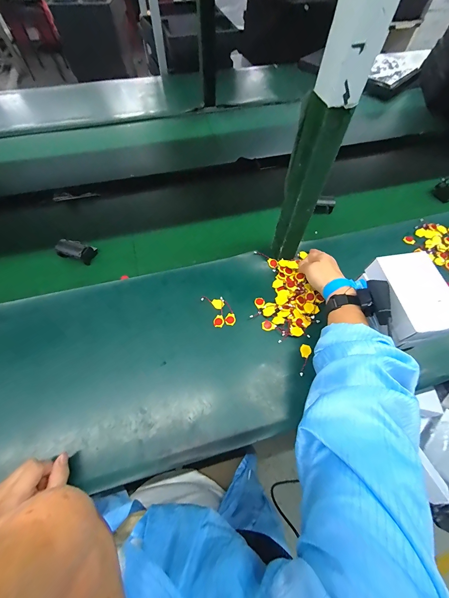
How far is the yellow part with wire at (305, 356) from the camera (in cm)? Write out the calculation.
Edge pixels: (302, 344), (302, 376)
Real size ~ 5.9 cm
Apparent size = 376 - 344 = 32 px
Focal length ~ 250 px
Distance = focal length * real size / apparent size = 250 * 5.9 / 32 = 46.1 cm
